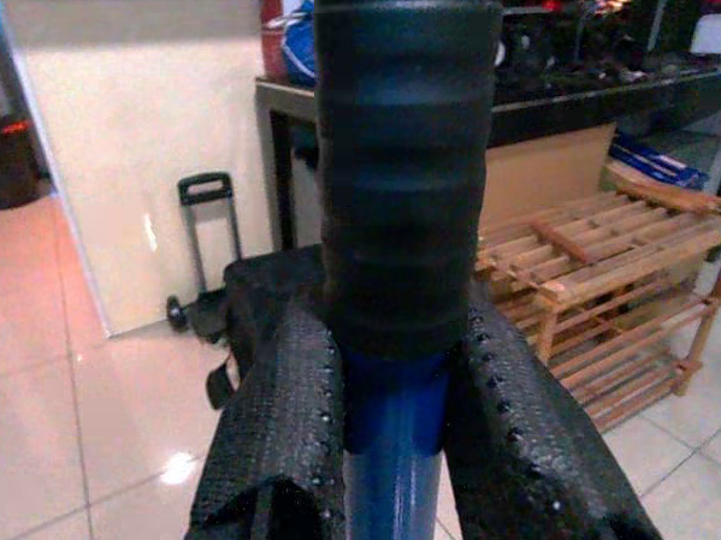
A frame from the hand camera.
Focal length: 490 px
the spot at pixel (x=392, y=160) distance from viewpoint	62 mm
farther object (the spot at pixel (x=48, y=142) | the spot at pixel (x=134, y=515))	the spot at pixel (x=48, y=142)
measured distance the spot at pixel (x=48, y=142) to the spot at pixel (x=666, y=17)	1391 mm
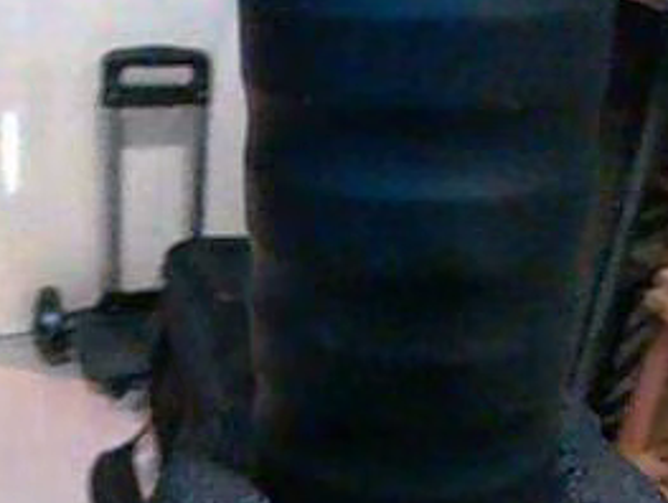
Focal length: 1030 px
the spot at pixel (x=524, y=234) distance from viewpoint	65 mm
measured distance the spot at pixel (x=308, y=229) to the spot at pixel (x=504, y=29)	17 mm
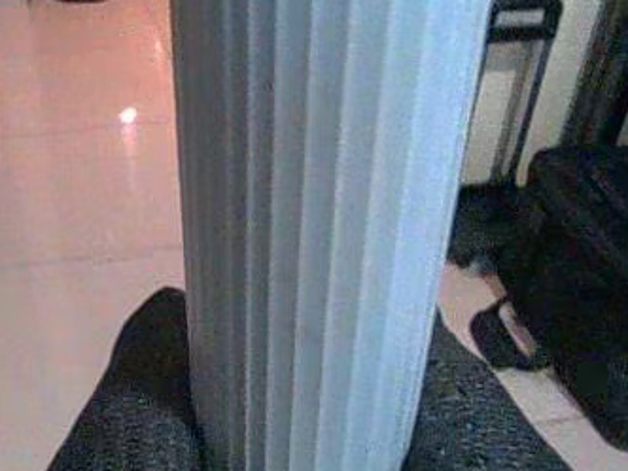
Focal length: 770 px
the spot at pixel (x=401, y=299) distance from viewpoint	63 mm
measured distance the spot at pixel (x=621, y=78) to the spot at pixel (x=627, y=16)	102 mm
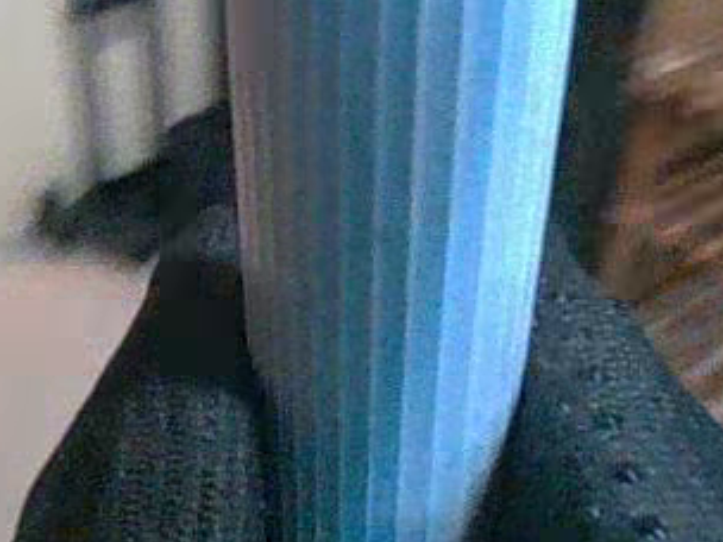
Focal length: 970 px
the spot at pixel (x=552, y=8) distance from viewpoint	59 mm
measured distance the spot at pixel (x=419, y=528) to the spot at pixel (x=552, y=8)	38 mm
